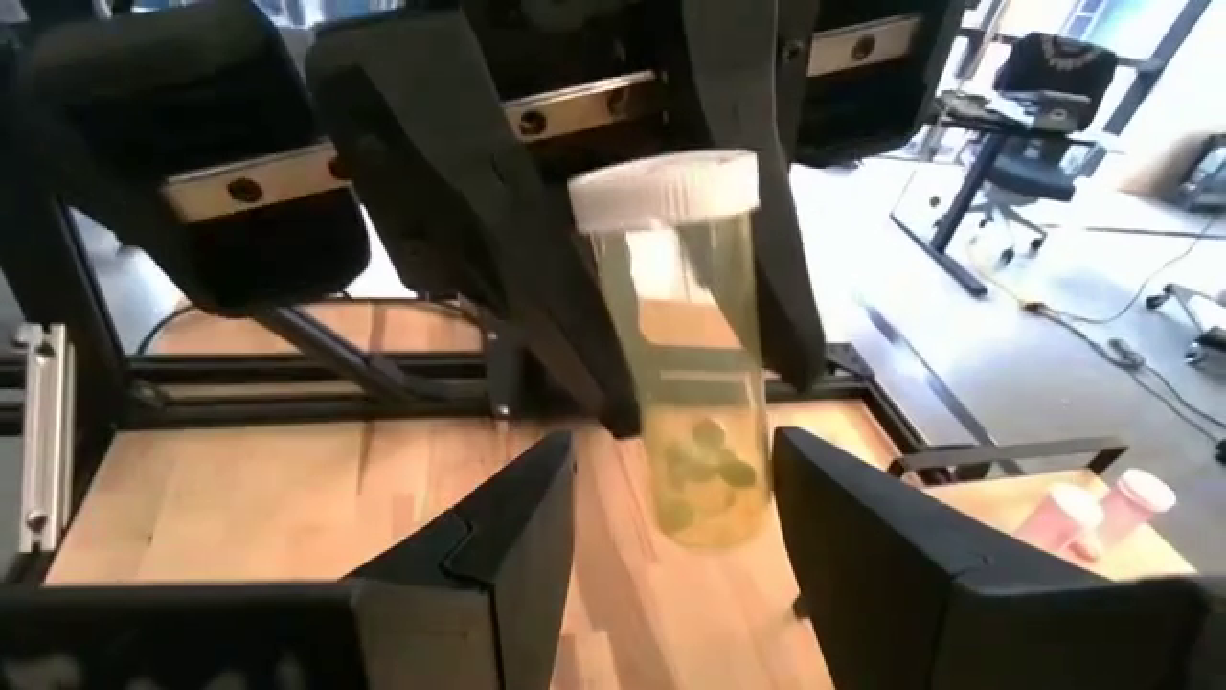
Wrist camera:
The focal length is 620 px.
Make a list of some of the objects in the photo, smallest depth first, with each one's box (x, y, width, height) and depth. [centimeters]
1. pink bottle: [1013, 483, 90, 69]; 33.3 cm
2. pink bottle: [1098, 470, 78, 80]; 35.7 cm

